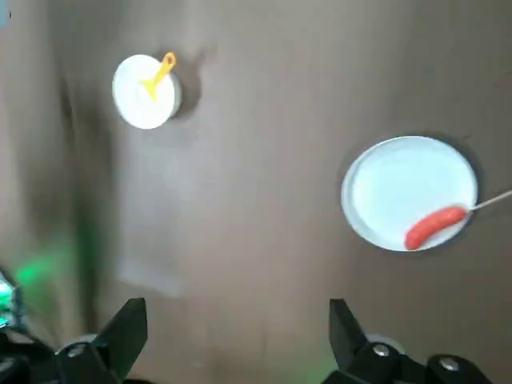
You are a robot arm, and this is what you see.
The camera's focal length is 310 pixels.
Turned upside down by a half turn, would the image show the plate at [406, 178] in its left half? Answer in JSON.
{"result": "yes"}
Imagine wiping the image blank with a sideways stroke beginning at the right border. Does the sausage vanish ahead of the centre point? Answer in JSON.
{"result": "yes"}
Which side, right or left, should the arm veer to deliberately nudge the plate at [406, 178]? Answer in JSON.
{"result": "right"}
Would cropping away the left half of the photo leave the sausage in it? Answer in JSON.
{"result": "yes"}
